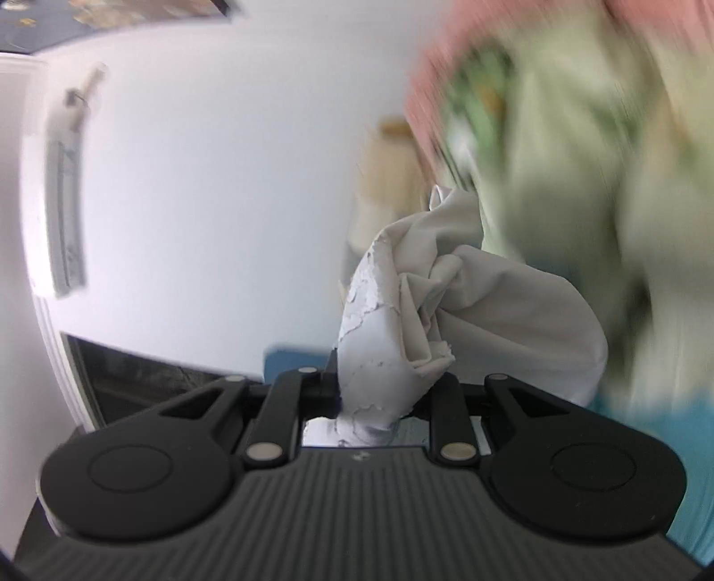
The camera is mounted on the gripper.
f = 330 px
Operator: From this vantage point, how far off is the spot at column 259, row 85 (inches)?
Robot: 43.2 in
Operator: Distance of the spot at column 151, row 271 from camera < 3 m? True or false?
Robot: true
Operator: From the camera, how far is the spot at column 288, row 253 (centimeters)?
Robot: 136.5 cm
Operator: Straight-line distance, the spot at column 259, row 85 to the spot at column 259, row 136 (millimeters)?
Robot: 215 mm
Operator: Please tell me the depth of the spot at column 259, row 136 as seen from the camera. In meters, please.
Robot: 1.176 m
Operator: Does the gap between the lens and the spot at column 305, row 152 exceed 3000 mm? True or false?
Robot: false
